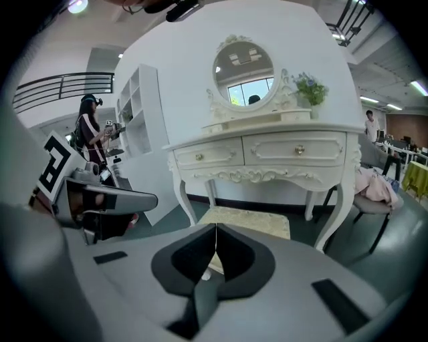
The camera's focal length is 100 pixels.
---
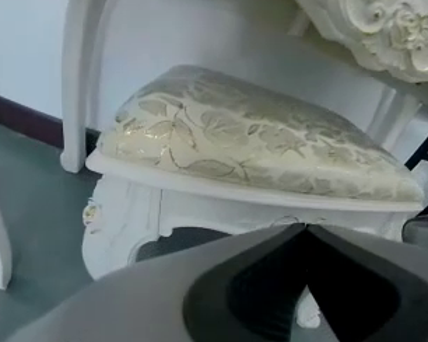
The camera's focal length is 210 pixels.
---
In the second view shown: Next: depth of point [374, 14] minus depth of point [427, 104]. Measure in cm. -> -26.8 cm
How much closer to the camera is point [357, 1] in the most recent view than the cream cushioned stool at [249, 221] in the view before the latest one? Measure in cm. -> 25.8 cm
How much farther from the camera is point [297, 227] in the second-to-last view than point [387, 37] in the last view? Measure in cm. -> 53.0 cm
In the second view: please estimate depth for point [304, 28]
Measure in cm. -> 34.0 cm
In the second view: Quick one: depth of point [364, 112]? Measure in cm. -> 54.6 cm
